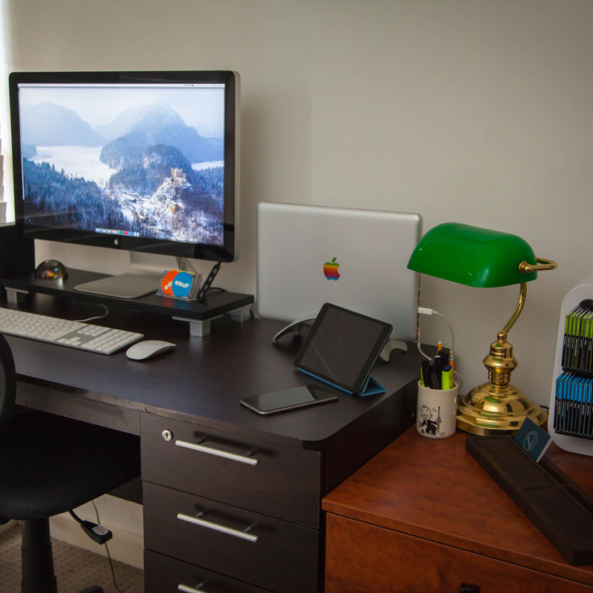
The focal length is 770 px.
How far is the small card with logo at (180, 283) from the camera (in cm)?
188.3
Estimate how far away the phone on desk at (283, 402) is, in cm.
137.9
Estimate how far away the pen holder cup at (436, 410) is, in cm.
149.4
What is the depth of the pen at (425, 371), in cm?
150.0
